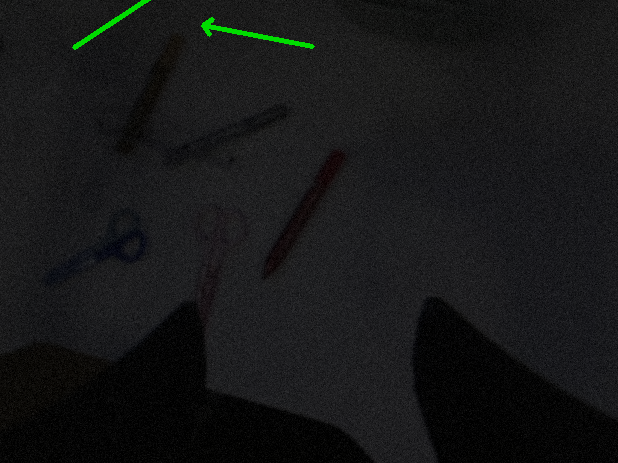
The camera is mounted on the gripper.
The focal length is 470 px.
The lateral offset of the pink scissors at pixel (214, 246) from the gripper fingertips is 8.0 centimetres to the left.
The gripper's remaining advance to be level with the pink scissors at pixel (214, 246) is 28.9 centimetres.
